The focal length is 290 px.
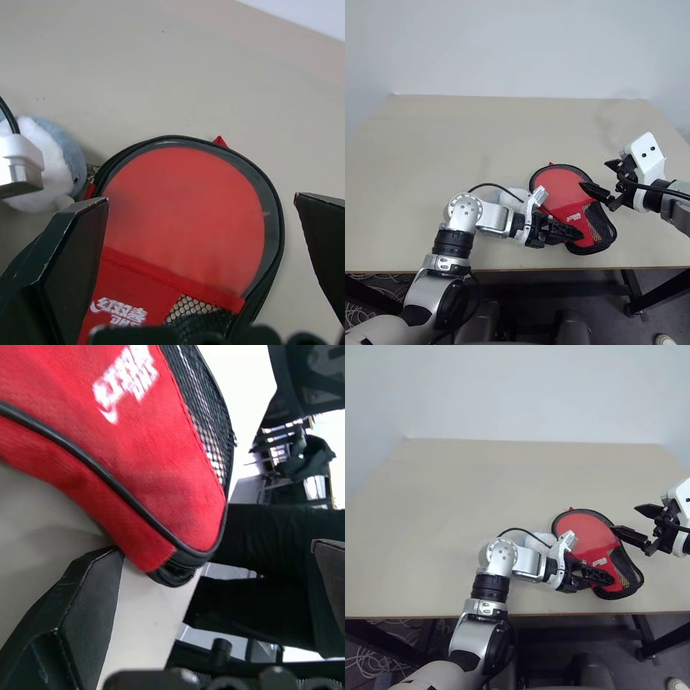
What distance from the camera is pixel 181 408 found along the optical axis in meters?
0.119

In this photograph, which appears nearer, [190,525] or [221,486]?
[190,525]

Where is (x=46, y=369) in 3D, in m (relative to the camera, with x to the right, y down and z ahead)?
(-0.030, -0.035, 0.068)

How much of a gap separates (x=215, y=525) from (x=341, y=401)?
39.24 inches

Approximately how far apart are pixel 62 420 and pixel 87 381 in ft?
0.057

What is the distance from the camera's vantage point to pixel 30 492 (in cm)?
8.3

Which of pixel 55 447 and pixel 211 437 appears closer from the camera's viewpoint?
pixel 55 447

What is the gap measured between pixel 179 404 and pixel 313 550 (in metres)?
0.080

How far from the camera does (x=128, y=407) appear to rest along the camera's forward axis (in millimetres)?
92

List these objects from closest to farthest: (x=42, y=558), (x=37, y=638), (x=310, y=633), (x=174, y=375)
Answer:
(x=37, y=638) < (x=42, y=558) < (x=174, y=375) < (x=310, y=633)

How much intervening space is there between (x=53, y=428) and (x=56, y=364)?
17 millimetres

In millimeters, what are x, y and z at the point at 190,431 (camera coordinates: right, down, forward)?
(8, -37, 121)

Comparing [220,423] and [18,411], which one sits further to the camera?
[220,423]

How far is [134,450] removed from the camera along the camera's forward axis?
0.089m

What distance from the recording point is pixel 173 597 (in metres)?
0.135

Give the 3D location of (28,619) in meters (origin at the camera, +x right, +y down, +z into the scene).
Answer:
(-0.031, 0.022, 0.062)

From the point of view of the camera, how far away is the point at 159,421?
10.5cm

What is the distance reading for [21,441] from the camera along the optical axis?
66 millimetres

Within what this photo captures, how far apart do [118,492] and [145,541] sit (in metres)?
0.019

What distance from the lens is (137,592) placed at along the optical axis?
0.114m

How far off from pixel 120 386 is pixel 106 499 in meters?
0.038

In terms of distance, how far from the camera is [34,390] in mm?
65

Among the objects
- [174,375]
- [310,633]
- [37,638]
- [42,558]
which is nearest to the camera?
[37,638]
